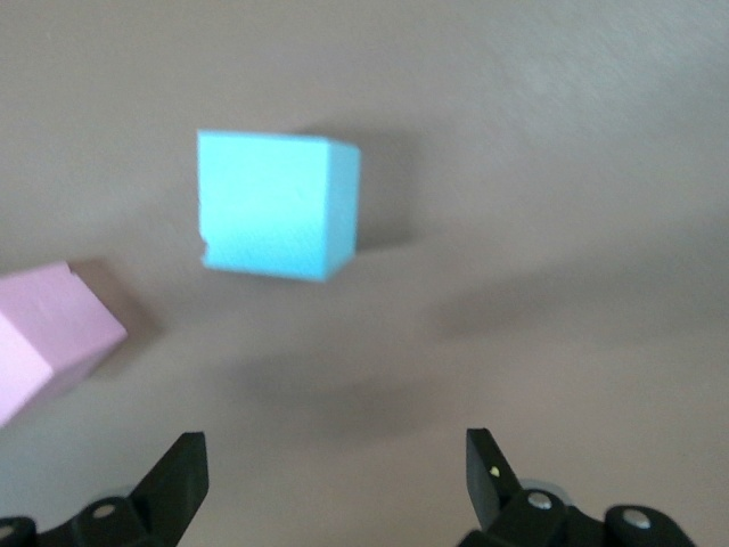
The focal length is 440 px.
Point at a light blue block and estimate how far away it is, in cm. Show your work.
Position in the image: (279, 194)
Endpoints: (271, 275), (280, 134)
Size in the image = sqrt((280 - 271)**2 + (275 - 134)**2) = 141 px
True size ~ 5.6 cm
Distance from the camera = focal length * true size / size in the image = 440 * 5.6 / 141 = 17.5 cm
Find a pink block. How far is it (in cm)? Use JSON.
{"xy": [57, 329], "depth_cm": 25.0}
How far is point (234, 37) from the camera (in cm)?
23.3
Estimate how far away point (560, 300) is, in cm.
23.2
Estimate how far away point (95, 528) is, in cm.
9.6
